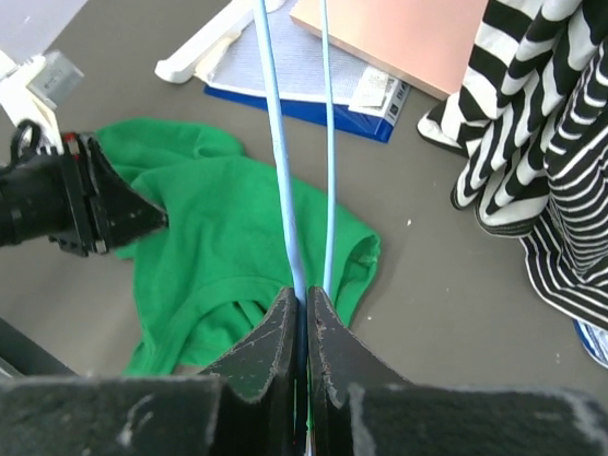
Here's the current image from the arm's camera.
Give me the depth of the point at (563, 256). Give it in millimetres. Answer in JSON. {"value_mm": 369}
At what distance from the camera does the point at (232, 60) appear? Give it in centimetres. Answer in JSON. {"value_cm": 55.6}
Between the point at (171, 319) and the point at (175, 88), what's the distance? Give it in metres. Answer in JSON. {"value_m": 0.313}
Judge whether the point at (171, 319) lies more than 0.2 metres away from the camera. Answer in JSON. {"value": true}
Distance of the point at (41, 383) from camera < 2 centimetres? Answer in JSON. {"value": false}
